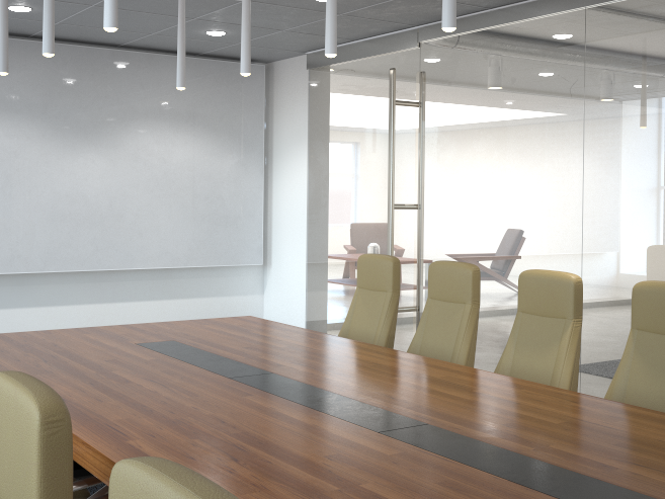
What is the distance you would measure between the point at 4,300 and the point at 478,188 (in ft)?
16.8

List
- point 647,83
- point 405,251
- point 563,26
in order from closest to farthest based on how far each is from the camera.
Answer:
1. point 647,83
2. point 563,26
3. point 405,251

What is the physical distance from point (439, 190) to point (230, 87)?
339cm

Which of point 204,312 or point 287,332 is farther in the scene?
point 204,312

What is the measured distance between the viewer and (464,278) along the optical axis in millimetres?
5769

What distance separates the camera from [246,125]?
1085 cm

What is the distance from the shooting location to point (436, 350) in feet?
19.2

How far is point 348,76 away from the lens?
31.9 feet

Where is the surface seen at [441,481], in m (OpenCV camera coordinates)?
(0.35, 0.75, 2.96)

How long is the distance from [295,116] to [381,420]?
24.1ft

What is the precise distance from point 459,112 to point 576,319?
365 centimetres

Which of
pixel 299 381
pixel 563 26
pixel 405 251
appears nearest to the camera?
pixel 299 381

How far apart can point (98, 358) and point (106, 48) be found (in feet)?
19.3

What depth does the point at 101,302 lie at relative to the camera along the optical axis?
10151mm

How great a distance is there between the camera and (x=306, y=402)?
4.05 meters

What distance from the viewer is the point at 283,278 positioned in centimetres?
1097

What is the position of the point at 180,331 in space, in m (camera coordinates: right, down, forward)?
(-1.03, 0.55, 6.08)

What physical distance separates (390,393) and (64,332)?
265 centimetres

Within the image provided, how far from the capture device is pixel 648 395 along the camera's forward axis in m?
4.58

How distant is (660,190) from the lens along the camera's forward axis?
662 cm

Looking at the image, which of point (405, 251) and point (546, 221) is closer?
point (546, 221)

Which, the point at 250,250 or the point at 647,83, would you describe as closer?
the point at 647,83

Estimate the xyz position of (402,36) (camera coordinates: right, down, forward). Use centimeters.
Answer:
(70, -213, 893)
